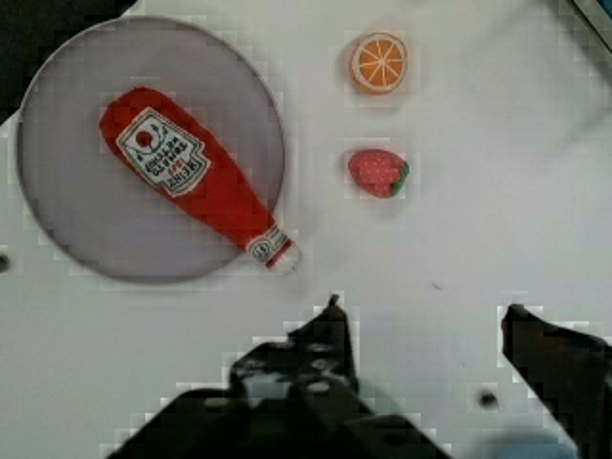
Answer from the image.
Input: Suppose the ketchup gets nudged to the left in the picture; would it end up more centred?
Output: no
Input: Excluding the object nearer the left edge of the view, which one remains, the ketchup or the strawberry at column 375, row 173?
Output: the strawberry
Input: With col = 1 - int(2 * x / width), which index would the mauve-grey plate at column 73, row 209 get, column 1 or column 0?
Output: column 1
Input: Of two statements, 'the mauve-grey plate at column 73, row 209 is left of the centre' and 'the mauve-grey plate at column 73, row 209 is right of the centre', which is false, the second or the first?
Output: the second
